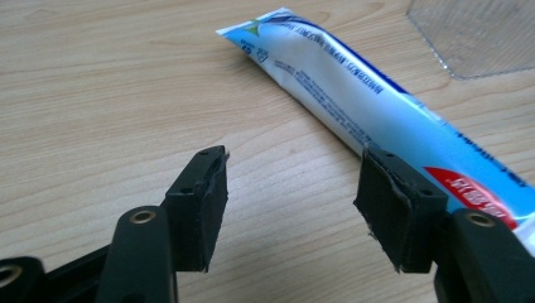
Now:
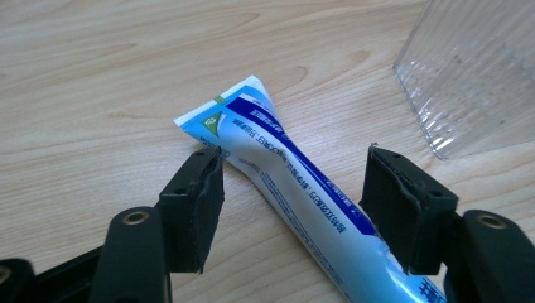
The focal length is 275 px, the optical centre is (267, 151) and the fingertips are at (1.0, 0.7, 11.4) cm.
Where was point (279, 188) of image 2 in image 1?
[315, 80]
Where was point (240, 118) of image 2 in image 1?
[277, 23]
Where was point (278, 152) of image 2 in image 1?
[315, 38]
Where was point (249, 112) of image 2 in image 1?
[285, 20]
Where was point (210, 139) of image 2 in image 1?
[250, 40]
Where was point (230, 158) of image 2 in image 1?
[266, 64]
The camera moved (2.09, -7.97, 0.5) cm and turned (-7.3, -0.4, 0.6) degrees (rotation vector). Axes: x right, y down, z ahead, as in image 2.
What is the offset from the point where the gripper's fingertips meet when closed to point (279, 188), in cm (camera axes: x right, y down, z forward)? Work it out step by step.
Same point in image 1: (315, 80)
Lens distortion: small
Corrected for the turn = (315, 80) rotated by (7.3, 0.4, -0.6) degrees = (318, 40)
Disparity in y = 40 − 188 = -148 px
Pixels from centre = 40 − 151 = -111 px
Depth = (focal length × move down − pixels from centre × move ahead) / disparity = (275 × (-7.97) − (-111) × 0.5) / (-148) = (-2191.75 − (-55.5)) / (-148) = -2136.25 / (-148) = 14.4 cm
Right of the camera = (x − centre x) × depth / focal length = (279 − 267) × 14.4 / 275 = 0.6 cm
Down from the camera = (y − centre y) × depth / focal length = (188 − 151) × 14.4 / 275 = 1.9 cm
Offset = (right, down, depth) − fingertips = (0.6, 1.9, 14.4) − (1.0, 0.7, 11.4) = (-0.4, 1.2, 3.0) cm
Is that point where the fingertips would close? no
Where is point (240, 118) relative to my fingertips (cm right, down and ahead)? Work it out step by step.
Same point in image 1: (277, 23)
Lens distortion: small
Corrected for the turn = (277, 23) rotated by (7.3, 0.4, -0.6) degrees = (278, -23)
Disparity in y = -23 − 118 = -141 px
Pixels from centre = -23 − 151 = -174 px
Depth = (focal length × move down − pixels from centre × move ahead) / disparity = (275 × (-7.97) − (-174) × 0.5) / (-141) = (-2191.75 − (-87)) / (-141) = -2104.75 / (-141) = 14.9 cm
Right of the camera = (x − centre x) × depth / focal length = (240 − 267) × 14.9 / 275 = -1.5 cm
Down from the camera = (y − centre y) × depth / focal length = (118 − 151) × 14.9 / 275 = -1.8 cm
Offset = (right, down, depth) − fingertips = (-1.5, -1.8, 14.9) − (1.0, 0.7, 11.4) = (-2.5, -2.5, 3.5) cm
Is that point where the fingertips would close? no
